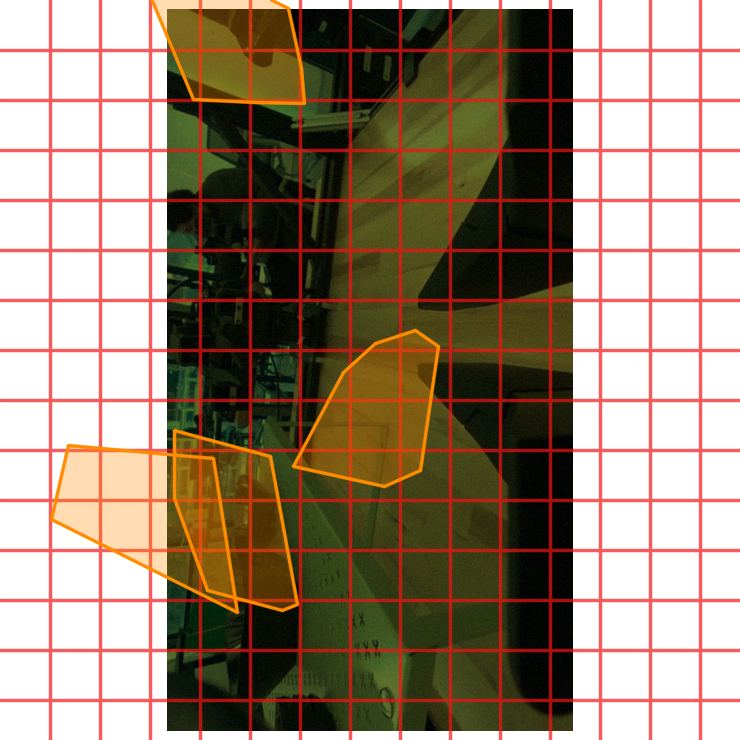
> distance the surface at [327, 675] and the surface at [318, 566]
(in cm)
Approximately 5.4 cm
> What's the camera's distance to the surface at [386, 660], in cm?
Approximately 14.6 cm
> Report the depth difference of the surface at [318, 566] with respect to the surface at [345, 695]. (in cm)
Approximately 4.4 cm
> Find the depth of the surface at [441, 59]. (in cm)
Approximately 42.4 cm
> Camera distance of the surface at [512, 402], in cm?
Approximately 5.6 cm
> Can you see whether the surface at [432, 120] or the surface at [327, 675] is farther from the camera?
The surface at [432, 120]
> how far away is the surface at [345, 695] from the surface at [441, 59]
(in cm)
Approximately 58.6 cm
